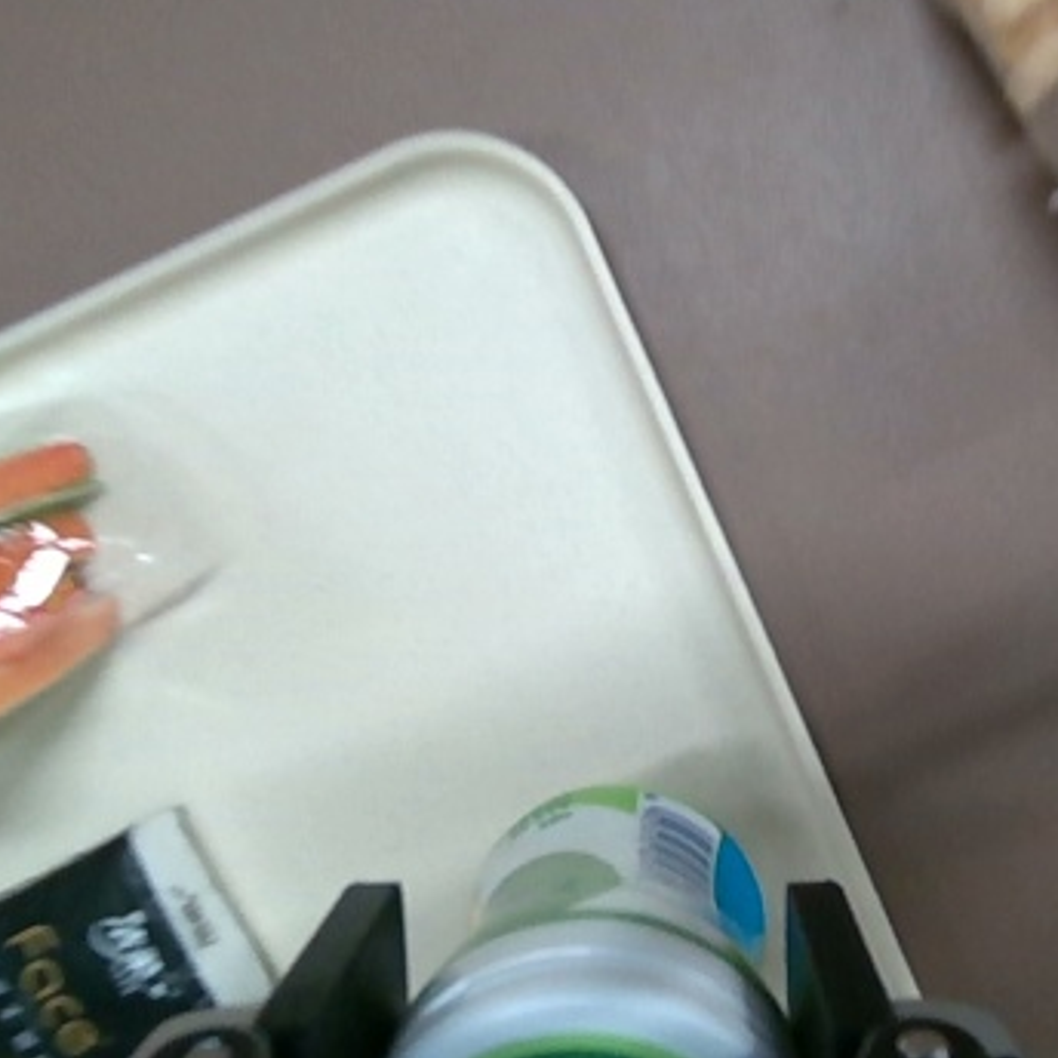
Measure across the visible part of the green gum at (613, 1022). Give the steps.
Actual size ≈ 4.3 cm
Edge pixels: (407, 1022), (785, 1022)
Apparent size = 785 − 407 = 378 px
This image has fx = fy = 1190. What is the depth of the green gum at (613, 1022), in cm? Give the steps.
Distance = focal length × actual size ÷ apparent size = 1190 × 4.3 ÷ 378 = 13.5 cm
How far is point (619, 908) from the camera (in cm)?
14.9
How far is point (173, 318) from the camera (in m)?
0.29
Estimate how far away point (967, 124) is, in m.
0.27
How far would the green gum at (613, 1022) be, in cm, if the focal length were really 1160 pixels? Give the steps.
Distance = focal length × actual size ÷ apparent size = 1160 × 4.3 ÷ 378 = 13.2 cm
